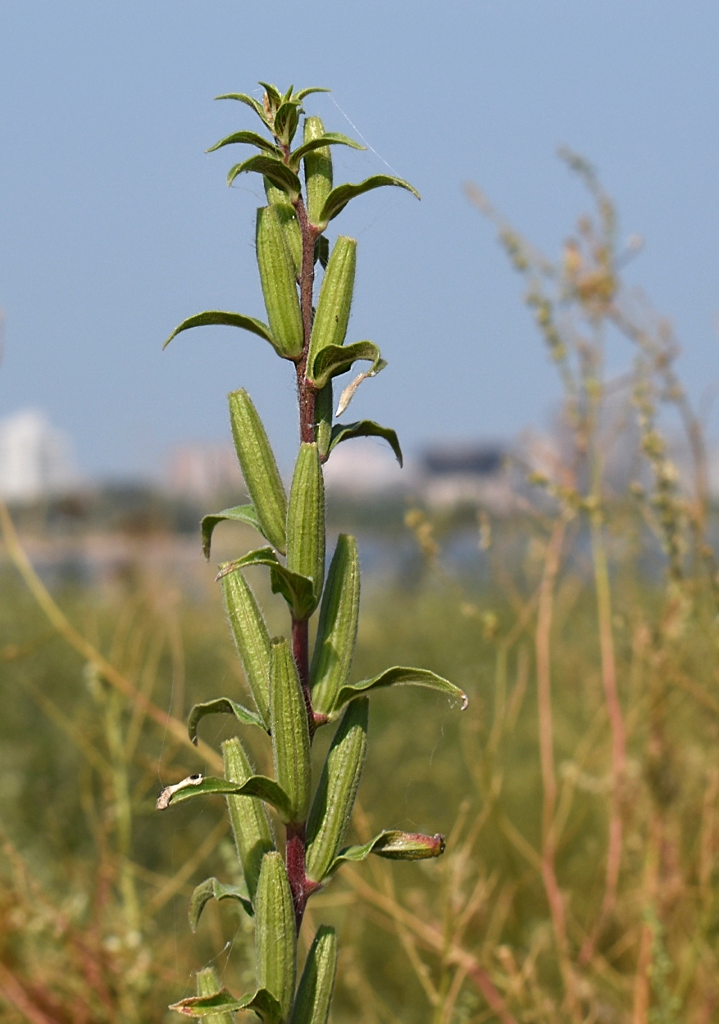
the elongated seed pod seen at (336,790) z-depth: 0.257 meters.
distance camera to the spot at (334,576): 0.265 meters.
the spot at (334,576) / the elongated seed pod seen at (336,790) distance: 0.033 meters.
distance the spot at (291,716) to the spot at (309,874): 0.027 meters.
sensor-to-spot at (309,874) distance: 0.257 meters.
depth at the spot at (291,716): 0.247 meters.
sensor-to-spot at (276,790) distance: 0.250 meters.
